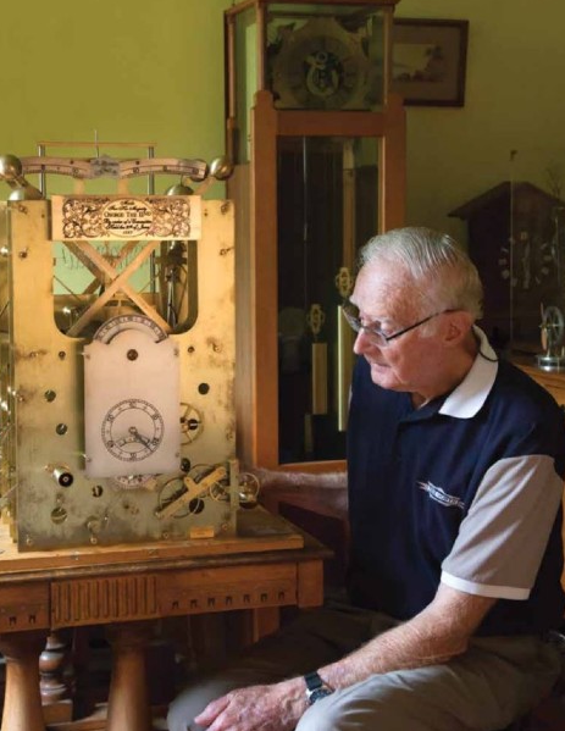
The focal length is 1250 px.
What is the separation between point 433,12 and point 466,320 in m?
1.65

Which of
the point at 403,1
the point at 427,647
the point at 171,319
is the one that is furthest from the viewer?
the point at 403,1

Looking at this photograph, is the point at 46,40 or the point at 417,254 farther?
the point at 46,40

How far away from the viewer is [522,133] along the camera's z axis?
3.64m

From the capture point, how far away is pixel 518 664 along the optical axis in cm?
205

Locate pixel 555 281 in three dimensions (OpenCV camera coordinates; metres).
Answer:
(0.78, -0.24, 3.55)

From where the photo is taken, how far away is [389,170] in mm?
3069

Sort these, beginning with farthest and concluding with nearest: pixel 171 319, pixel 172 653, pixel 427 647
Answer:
pixel 172 653
pixel 171 319
pixel 427 647

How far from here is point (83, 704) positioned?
274 cm

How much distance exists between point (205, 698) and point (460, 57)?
6.84ft

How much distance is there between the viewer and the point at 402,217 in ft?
10.2

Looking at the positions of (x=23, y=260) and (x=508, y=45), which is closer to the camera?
(x=23, y=260)

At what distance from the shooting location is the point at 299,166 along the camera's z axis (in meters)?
3.03

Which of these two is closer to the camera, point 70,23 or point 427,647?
point 427,647

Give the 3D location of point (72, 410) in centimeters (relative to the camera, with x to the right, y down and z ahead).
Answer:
(-36, 8, 213)

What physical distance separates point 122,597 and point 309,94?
1.45 meters

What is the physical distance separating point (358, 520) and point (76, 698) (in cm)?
86

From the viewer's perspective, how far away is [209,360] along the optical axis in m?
2.20

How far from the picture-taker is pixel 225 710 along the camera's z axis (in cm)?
196

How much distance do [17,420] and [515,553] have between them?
849mm

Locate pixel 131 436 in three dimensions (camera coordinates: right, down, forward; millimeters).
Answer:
(-260, 121, 2139)

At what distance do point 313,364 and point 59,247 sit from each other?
68 centimetres

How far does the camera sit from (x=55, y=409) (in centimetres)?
212
